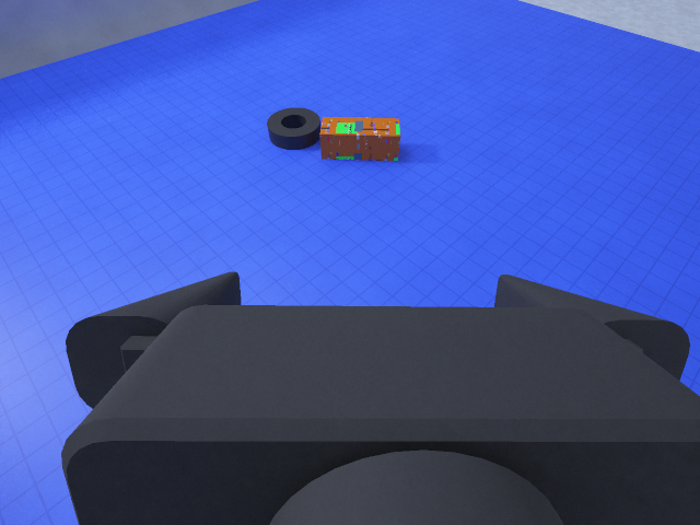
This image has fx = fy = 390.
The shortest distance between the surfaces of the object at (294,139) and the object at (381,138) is 0.3 inches.
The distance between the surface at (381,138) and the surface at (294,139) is 4.2 inches.
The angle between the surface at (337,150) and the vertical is 0°.
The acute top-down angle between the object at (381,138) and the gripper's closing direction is 3°.
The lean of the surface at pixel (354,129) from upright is 88°.
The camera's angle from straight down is 39°.
